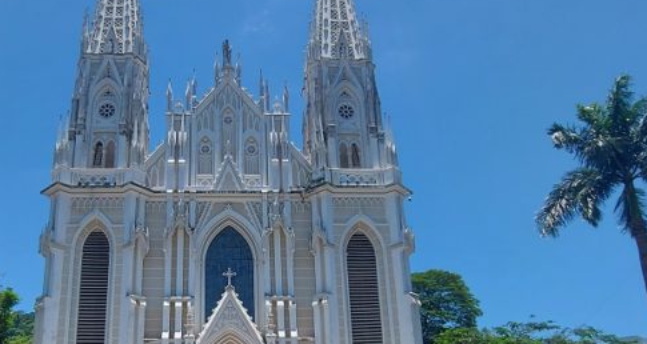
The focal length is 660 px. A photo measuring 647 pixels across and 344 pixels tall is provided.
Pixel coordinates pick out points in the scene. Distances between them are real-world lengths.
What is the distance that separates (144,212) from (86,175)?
3.53 metres

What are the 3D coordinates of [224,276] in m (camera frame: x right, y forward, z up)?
(-4.66, 30.27, -4.88)

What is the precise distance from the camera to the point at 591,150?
24054 millimetres

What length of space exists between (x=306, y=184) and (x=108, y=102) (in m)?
11.2

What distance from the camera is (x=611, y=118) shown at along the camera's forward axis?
24.3m

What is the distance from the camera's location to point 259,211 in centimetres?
3159

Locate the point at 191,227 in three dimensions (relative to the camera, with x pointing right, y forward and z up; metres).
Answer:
(-6.25, 30.38, -2.58)

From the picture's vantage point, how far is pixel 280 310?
2927 cm

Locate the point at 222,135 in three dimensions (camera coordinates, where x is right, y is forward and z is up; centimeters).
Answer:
(-532, 3400, 187)

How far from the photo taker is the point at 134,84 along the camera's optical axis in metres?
34.0

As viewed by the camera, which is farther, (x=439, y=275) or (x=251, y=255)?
(x=439, y=275)

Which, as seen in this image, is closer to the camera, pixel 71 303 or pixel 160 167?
pixel 71 303

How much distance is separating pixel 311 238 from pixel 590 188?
12267mm

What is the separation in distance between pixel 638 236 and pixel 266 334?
14.7 m

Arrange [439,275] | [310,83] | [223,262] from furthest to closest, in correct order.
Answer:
1. [439,275]
2. [310,83]
3. [223,262]

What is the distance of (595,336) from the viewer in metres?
35.7

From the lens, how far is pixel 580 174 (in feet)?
80.4

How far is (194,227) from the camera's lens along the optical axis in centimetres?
3048

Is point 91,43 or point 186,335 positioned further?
point 91,43

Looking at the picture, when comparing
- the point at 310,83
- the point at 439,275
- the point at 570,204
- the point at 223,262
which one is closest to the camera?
the point at 570,204

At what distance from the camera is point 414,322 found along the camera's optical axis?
1168 inches

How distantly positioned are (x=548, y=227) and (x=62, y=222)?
20.4 metres

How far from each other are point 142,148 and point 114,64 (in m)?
5.59
